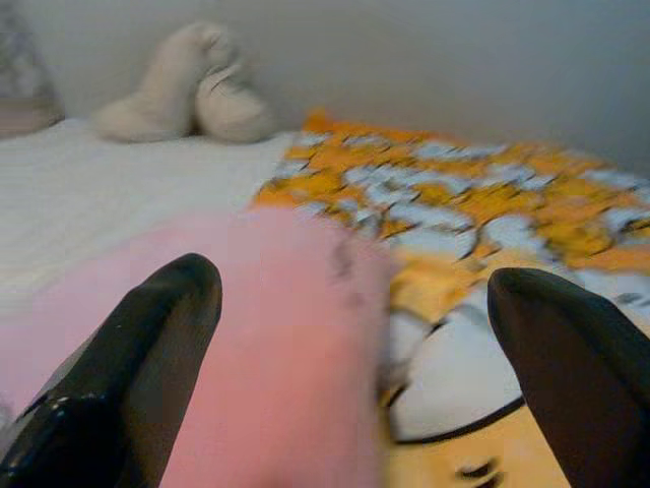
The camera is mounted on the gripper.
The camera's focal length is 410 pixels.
Prompt: Say the depth of pixel (276, 472). Round it. Use a full sentence.
Response: The distance from the camera to pixel (276, 472) is 0.16 m.

Prompt: What depth would a depth sensor at the camera report for pixel (20, 145)? Round it. Use a full sentence.
Response: By my estimate, pixel (20, 145) is 1.02 m from the camera.

Prompt: What distance is pixel (393, 339) from the camera at? Round it. Use a full sentence.
Response: In camera coordinates, pixel (393, 339) has a depth of 0.32 m.

Prompt: Tell me if pixel (195, 318) is nearer to the camera than 0.19 m.
Response: yes

